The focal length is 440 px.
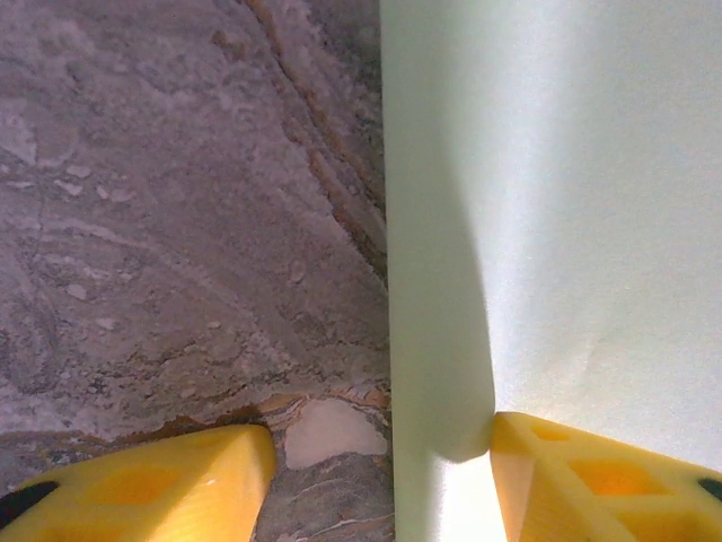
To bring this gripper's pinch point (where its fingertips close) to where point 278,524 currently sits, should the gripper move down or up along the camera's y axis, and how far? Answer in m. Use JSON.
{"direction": "down", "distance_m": 0.022}

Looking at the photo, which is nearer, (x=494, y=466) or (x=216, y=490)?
(x=216, y=490)

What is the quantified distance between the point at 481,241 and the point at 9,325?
0.081 meters

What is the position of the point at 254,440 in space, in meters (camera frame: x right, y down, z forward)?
(-0.022, 0.033, 0.086)

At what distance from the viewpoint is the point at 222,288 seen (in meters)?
0.075

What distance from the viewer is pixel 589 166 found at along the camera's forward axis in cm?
7.7

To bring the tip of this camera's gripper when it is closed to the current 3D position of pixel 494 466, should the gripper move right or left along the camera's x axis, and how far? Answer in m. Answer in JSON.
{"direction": "right", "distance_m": 0.025}

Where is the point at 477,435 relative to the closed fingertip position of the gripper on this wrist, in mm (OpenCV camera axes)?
(23, 0, 2)

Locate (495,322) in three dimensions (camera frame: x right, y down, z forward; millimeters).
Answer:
(25, 10, 86)

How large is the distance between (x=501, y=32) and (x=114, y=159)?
0.199 ft

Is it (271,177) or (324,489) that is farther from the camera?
(324,489)

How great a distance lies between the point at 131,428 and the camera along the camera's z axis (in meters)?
0.083

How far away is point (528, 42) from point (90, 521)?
92 millimetres

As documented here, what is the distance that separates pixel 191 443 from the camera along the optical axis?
7.6 cm

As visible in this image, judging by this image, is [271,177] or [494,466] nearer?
[271,177]

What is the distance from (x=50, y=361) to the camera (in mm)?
76

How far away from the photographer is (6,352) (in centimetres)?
7.4

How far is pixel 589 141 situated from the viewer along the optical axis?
75mm

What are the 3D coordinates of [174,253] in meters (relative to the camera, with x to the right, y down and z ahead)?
(-0.031, -0.003, 0.071)

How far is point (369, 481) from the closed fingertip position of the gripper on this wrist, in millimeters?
13

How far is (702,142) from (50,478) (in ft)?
0.395

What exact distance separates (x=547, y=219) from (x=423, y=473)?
0.198ft

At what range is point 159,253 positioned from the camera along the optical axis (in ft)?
0.233

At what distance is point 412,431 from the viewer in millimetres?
93
